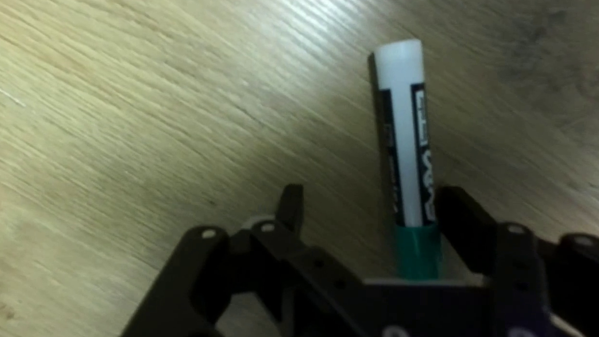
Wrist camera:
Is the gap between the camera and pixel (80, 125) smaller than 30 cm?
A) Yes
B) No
A
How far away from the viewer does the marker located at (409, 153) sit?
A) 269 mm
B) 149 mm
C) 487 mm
B
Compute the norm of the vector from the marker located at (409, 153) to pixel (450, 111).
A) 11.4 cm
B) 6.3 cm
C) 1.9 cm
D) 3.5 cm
D
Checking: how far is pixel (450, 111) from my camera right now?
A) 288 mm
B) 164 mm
B
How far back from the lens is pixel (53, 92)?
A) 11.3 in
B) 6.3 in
B
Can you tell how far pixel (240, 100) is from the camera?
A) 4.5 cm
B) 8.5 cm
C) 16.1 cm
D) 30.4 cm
C
